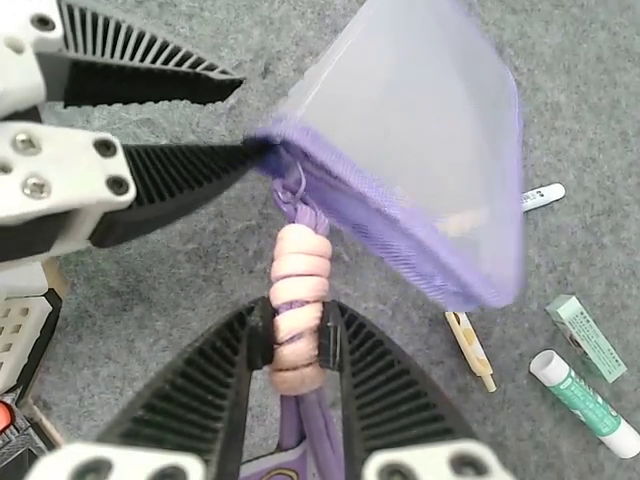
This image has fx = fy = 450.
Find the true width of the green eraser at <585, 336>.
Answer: It's about 1.8 centimetres across.
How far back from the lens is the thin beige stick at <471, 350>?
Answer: Roughly 28.6 centimetres.
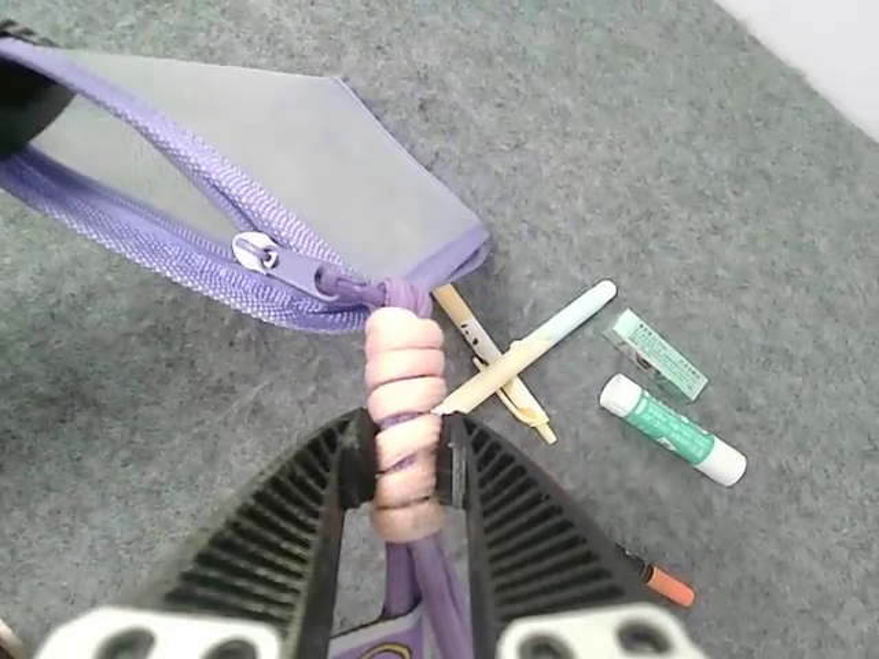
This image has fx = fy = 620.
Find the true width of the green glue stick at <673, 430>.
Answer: It's about 1.9 centimetres across.
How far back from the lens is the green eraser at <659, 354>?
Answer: Roughly 33.7 centimetres.
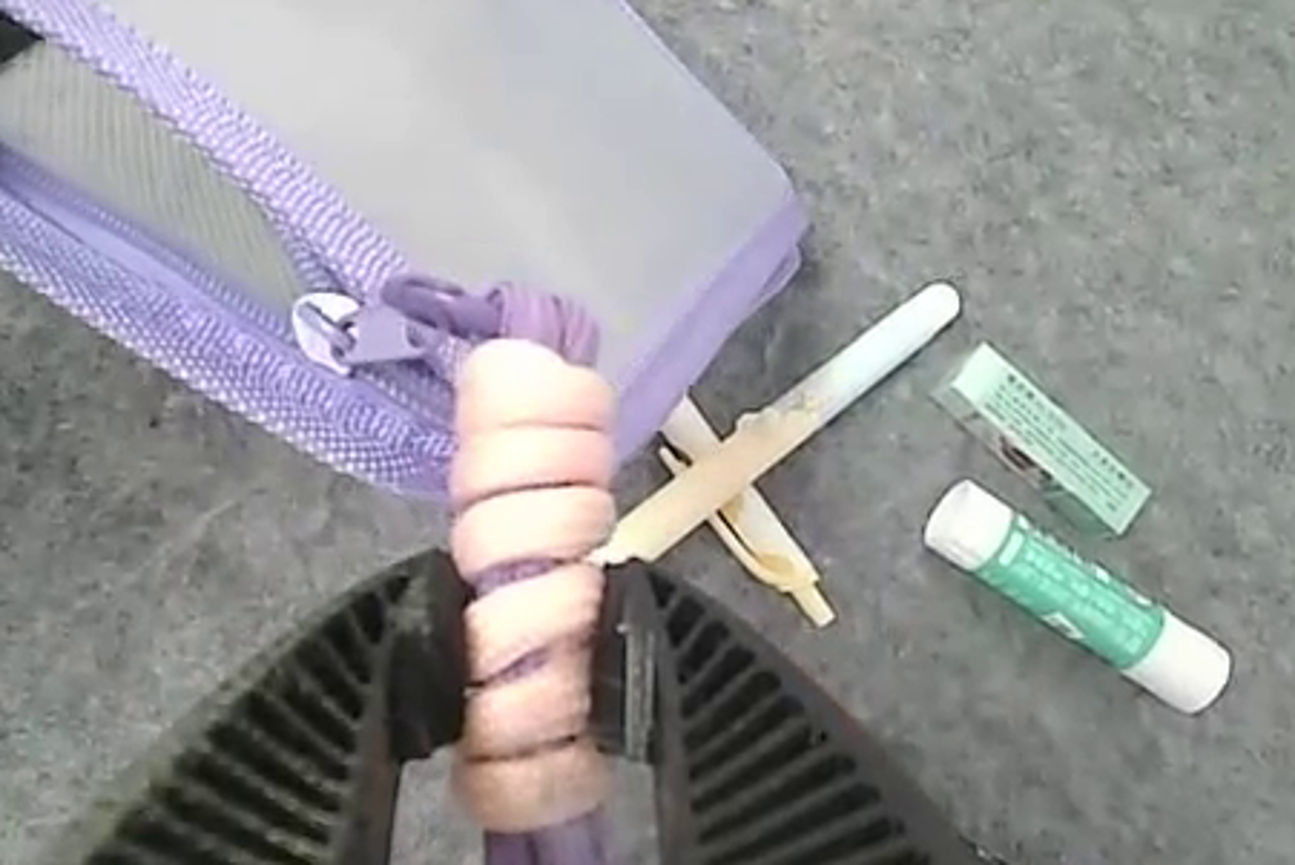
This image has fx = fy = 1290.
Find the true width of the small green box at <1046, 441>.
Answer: It's about 1.9 centimetres across.
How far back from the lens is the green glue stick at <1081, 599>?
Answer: Roughly 32.3 centimetres.
